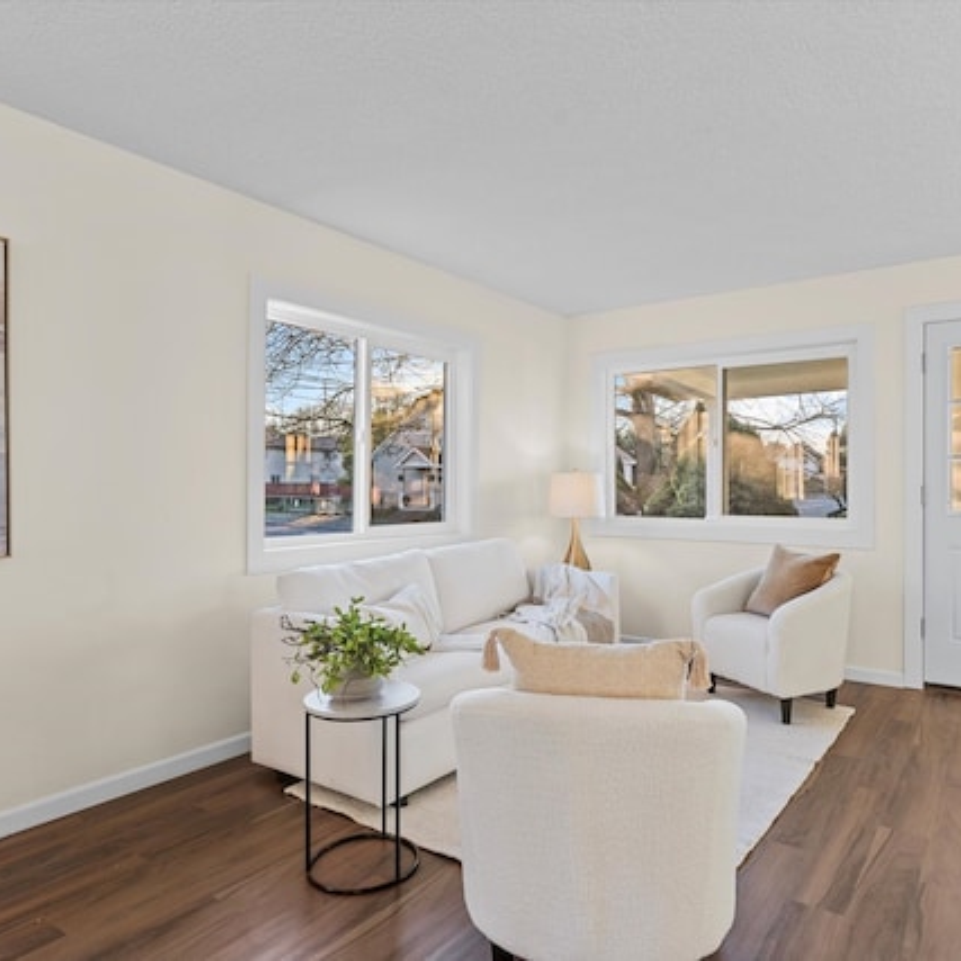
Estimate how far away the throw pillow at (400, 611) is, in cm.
322.5
